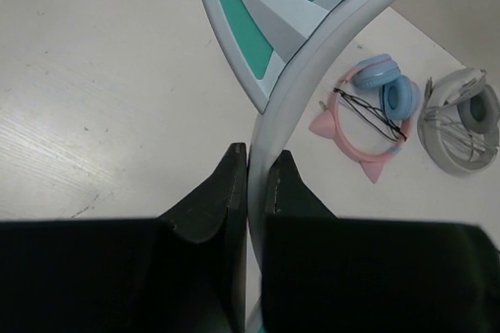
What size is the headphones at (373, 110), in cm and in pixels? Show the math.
Physical size ≈ 18.7 cm
Opposite edges: (340, 150), (403, 76)
Size in pixels = √((403 − 340)² + (150 − 76)²) = 97 px
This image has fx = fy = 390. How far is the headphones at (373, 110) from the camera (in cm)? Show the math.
Distance from the camera = focal length × physical size / size in pixels = 390 × 18.7 / 97 = 75.2 cm
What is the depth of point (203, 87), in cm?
61.1
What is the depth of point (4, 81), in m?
0.486
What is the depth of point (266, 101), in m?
0.120
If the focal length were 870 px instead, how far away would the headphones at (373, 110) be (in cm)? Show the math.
Distance from the camera = focal length × physical size / size in pixels = 870 × 18.7 / 97 = 167.7 cm
